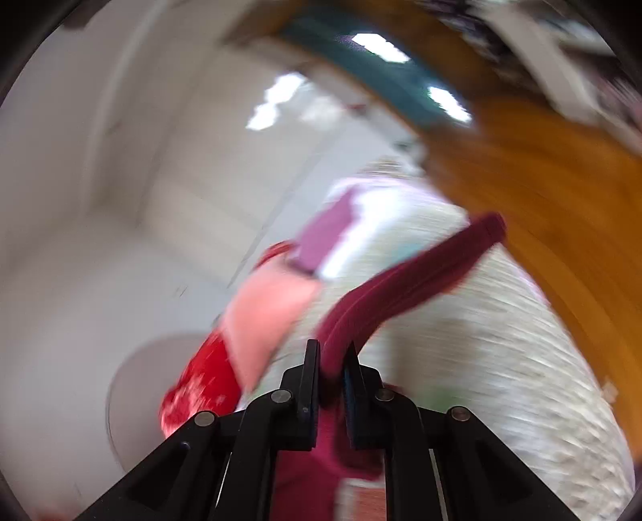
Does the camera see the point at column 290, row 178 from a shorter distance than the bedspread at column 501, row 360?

no

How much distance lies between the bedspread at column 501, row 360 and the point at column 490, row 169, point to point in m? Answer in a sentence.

It's about 1.37 m.

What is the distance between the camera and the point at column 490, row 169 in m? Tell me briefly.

Maybe 1.04 m.

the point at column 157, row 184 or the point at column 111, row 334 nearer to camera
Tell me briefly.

The point at column 111, row 334, it seems.

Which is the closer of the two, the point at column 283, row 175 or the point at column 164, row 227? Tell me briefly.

The point at column 283, row 175, I think.

